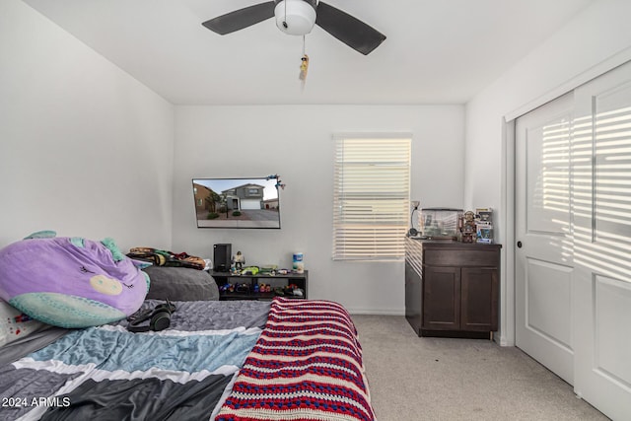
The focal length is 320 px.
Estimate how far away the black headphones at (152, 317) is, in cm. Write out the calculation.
Opposite edges: (129, 331), (175, 305)
True size ≈ 28.2 cm
Size in the image = √((175 − 129)² + (331 − 305)²) = 53 px
Depth = focal length × true size ÷ size in the image = 320 × 28.2 ÷ 53 = 170.3 cm
